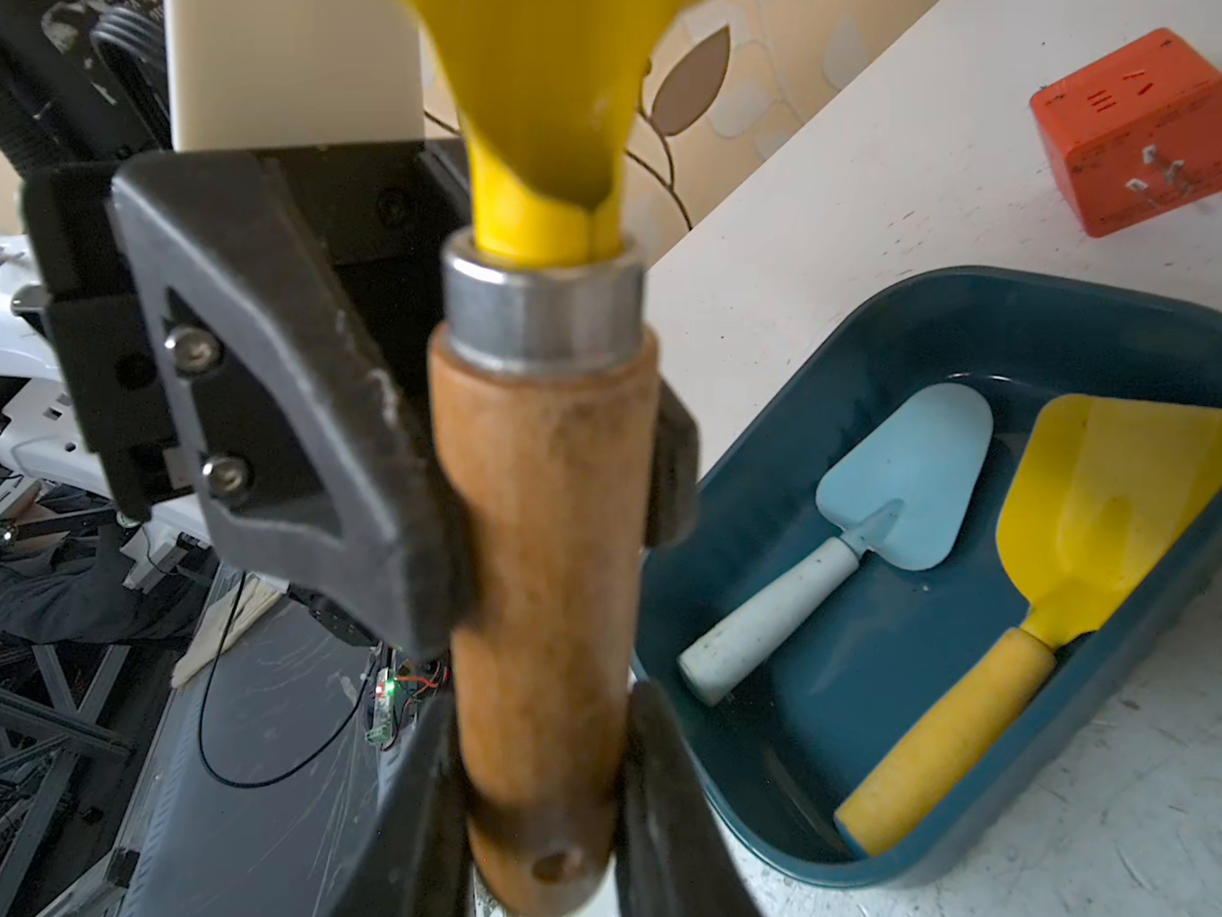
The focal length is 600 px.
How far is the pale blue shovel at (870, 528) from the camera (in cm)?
27.4
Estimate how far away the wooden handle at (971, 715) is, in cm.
21.2
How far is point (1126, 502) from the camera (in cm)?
22.2
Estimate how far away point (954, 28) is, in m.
0.490
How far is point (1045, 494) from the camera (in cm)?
24.5
